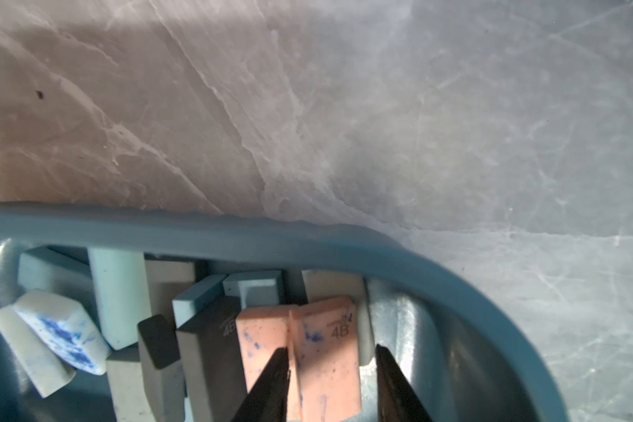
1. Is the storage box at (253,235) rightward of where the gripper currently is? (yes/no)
no
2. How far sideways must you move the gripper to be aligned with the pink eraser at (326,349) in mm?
My estimate is 3 mm to the left.
